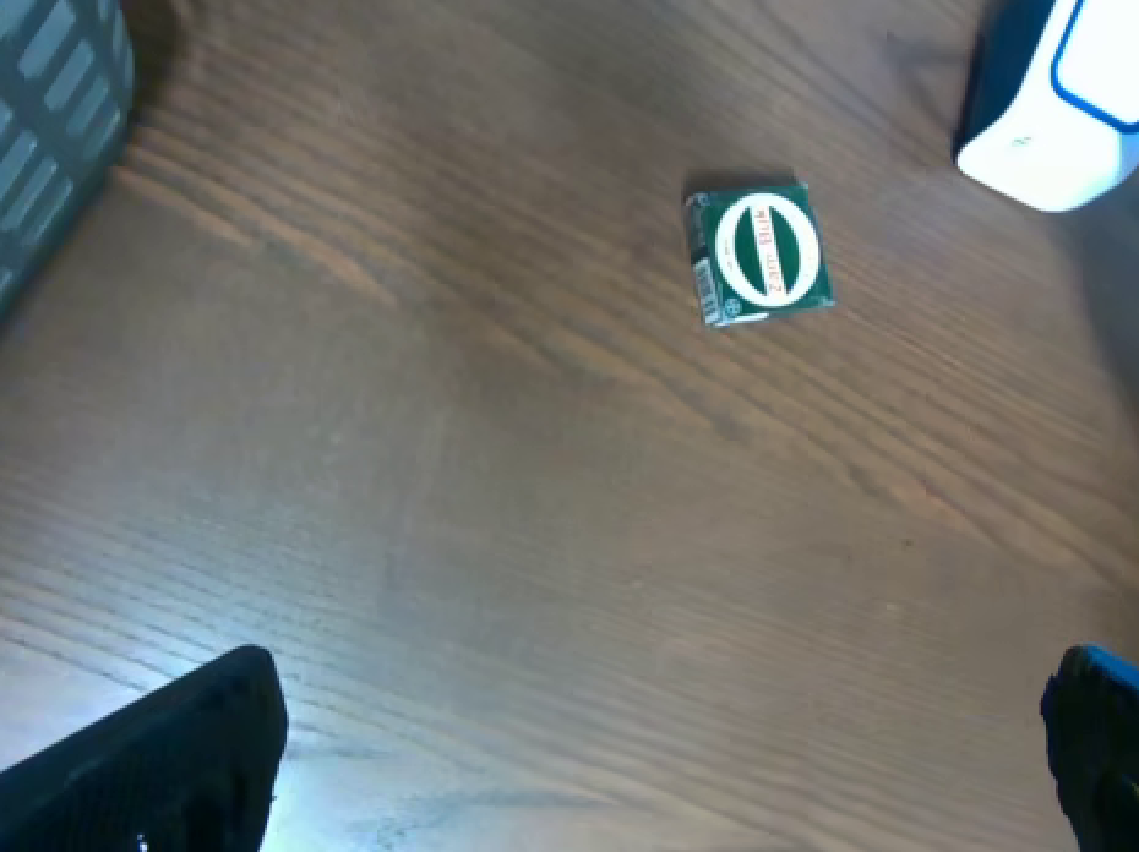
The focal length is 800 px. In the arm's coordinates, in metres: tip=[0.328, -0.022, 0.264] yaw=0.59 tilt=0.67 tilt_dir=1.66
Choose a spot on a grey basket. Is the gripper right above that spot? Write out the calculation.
Grey basket: at (1, 59)
Going straight down, the gripper lands at: (429, 554)
Offset right in the picture ~ -0.124 m
Offset up in the picture ~ 0.133 m
Picture right, in the arm's axes = (cos(yaw), sin(yaw)) = (cos(0.59), sin(0.59)) = (0.831, 0.556)
Picture up, in the arm's axes = (-sin(yaw), cos(yaw)) = (-0.556, 0.831)
Move = offset right * picture right + offset up * picture up = -0.124 * (0.831, 0.556) + 0.133 * (-0.556, 0.831) = (-0.177, 0.042) m
Goal = tip + move = (0.328, -0.022) + (-0.177, 0.042) = (0.151, 0.020) m
Distance to move = sqrt((-0.177)**2 + 0.042**2) = 0.182 m
Lined up (within 0.02 m)? 0.182 >= 0.02, so no
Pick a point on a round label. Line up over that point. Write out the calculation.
Round label: at (767, 241)
Going straight down, the gripper lands at: (429, 554)
Offset right in the picture ~ 0.152 m
Offset up in the picture ~ 0.153 m
Picture right, in the arm's axes = (cos(yaw), sin(yaw)) = (cos(0.59), sin(0.59)) = (0.831, 0.556)
Picture up, in the arm's axes = (-sin(yaw), cos(yaw)) = (-0.556, 0.831)
Move = offset right * picture right + offset up * picture up = 0.152 * (0.831, 0.556) + 0.153 * (-0.556, 0.831) = (0.041, 0.212) m
Goal = tip + move = (0.328, -0.022) + (0.041, 0.212) = (0.369, 0.190) m
Distance to move = sqrt(0.041**2 + 0.212**2) = 0.216 m
Lined up before the move (within 0.02 m)? 0.216 >= 0.02, so no
